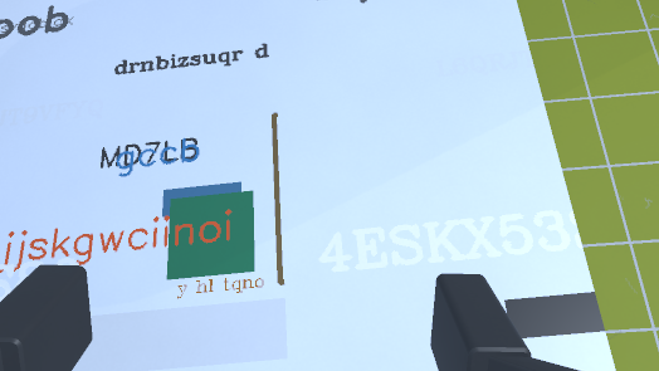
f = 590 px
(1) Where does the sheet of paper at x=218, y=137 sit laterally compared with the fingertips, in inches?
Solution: Something like 0.6 inches to the left.
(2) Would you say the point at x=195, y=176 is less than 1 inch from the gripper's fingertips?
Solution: no
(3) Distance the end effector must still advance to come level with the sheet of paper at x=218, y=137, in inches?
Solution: 2.0 inches from the fingertips.
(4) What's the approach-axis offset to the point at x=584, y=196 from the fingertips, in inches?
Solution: Roughly 1.1 inches ahead of the tips.
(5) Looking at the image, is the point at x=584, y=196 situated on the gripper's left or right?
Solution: I'd say right.
